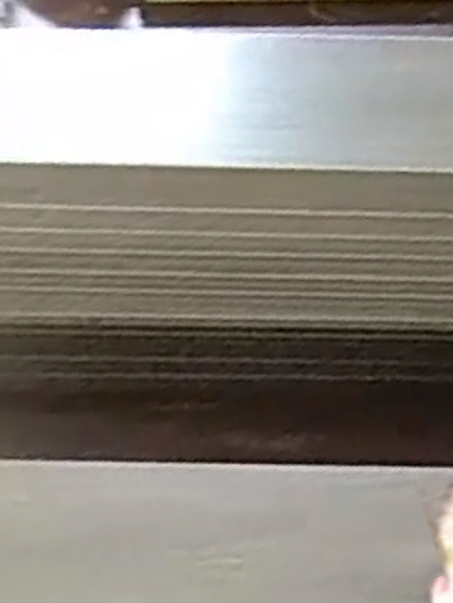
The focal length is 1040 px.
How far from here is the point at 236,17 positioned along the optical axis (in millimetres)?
657

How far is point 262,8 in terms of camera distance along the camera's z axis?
0.651m

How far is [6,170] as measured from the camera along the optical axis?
38.5 centimetres

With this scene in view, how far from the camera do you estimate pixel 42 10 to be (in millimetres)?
661

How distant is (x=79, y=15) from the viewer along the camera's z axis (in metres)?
0.661

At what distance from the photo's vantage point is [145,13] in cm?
65.1

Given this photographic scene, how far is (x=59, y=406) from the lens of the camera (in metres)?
0.551

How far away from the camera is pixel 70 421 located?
552 mm

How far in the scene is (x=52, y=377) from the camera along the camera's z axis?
1.732ft
